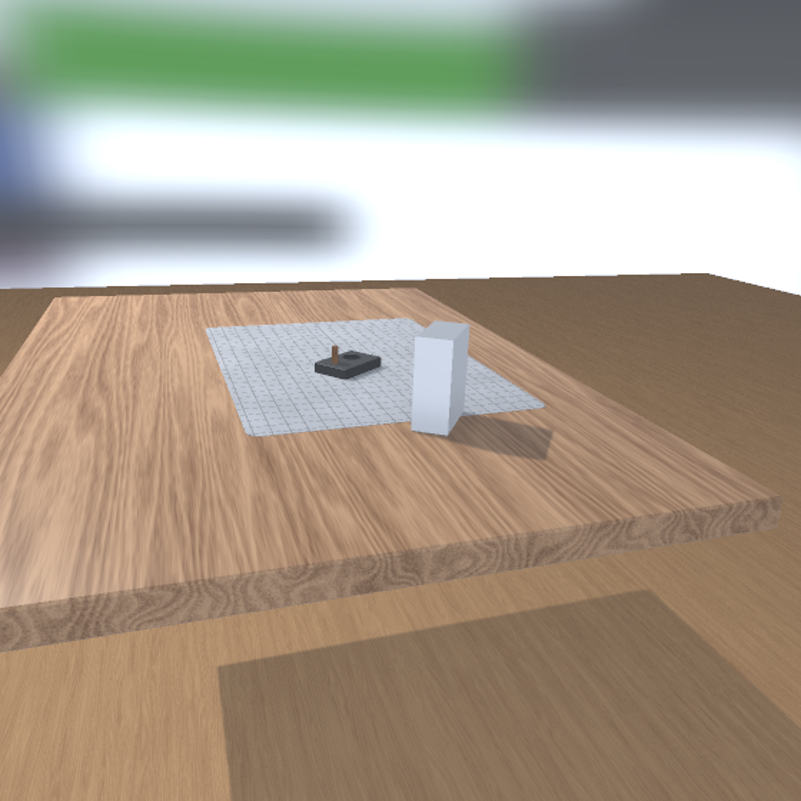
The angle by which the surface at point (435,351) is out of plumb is 0 degrees.
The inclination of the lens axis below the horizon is 20 degrees.
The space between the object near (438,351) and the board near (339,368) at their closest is 123 millimeters.
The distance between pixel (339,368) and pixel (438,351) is 202 millimeters.
